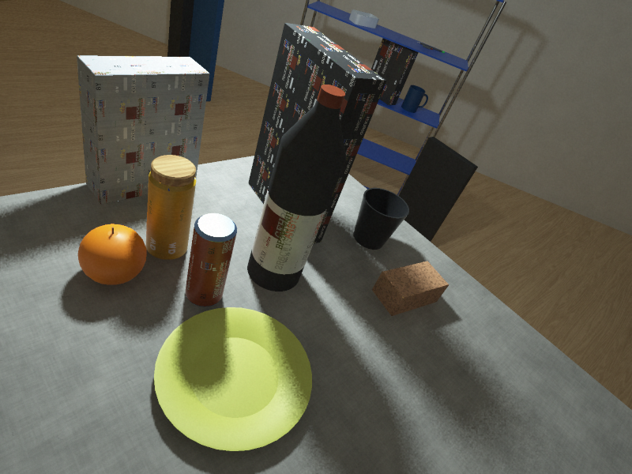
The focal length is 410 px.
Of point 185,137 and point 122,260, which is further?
point 185,137

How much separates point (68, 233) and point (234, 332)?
0.965 ft

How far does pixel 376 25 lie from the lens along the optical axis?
2.032m

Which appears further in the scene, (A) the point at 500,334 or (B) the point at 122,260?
(A) the point at 500,334

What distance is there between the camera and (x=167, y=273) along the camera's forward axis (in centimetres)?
60.2

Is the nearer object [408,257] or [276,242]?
[276,242]

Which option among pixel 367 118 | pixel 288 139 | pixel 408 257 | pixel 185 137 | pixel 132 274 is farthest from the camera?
pixel 408 257

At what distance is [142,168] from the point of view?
2.220ft

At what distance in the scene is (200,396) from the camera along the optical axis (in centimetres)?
47.8

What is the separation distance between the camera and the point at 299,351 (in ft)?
1.803

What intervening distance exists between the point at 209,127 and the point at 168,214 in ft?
7.491

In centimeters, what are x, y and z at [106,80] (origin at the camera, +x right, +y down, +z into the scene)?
(-28.1, -21.0, 54.7)

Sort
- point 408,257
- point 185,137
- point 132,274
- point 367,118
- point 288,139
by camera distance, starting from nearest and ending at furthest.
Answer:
point 288,139 < point 132,274 < point 367,118 < point 185,137 < point 408,257

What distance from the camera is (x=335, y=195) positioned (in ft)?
2.252

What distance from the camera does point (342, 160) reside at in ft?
1.690

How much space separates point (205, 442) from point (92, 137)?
0.457 meters

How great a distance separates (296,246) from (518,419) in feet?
1.337

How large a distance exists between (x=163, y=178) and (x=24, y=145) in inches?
77.81

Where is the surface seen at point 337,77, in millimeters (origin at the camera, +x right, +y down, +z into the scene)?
(30, -221, 565)

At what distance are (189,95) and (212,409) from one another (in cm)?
46.7

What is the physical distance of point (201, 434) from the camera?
1.433 ft

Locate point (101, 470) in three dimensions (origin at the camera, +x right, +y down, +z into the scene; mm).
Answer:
(-210, 228, 399)

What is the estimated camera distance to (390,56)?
208.1 cm
